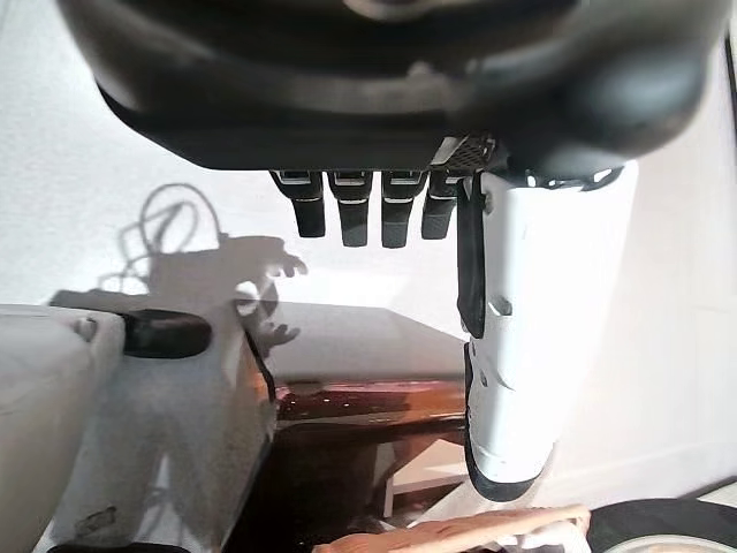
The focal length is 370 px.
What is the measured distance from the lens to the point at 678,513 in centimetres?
45.8

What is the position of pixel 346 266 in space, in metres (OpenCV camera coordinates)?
(-0.060, -0.006, 0.641)

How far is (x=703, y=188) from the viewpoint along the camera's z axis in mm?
1093

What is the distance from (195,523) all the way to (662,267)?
46.49 inches

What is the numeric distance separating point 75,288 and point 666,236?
1.29 meters

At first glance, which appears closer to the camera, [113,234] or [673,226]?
[113,234]

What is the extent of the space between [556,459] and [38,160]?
104.9 cm

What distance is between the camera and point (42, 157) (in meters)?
0.47

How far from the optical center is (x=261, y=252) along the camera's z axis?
584 millimetres

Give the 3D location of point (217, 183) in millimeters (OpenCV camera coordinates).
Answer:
(-247, -131, 560)

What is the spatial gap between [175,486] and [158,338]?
212 mm

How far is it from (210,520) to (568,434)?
730 millimetres

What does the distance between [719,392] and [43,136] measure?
1.62 meters

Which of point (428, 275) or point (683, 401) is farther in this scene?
point (683, 401)

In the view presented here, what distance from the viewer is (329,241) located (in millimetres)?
632

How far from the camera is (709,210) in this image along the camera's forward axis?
110.1 cm

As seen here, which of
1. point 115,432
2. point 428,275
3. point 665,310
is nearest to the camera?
point 115,432

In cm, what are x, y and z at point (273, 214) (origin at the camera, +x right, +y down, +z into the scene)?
(-17.2, -8.9, 59.4)

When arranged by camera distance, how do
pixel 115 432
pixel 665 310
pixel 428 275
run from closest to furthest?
1. pixel 115 432
2. pixel 428 275
3. pixel 665 310

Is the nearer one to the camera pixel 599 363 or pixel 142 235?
pixel 142 235

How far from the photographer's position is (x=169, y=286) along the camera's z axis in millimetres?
527

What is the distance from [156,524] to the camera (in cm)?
50.2

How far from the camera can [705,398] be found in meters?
1.05
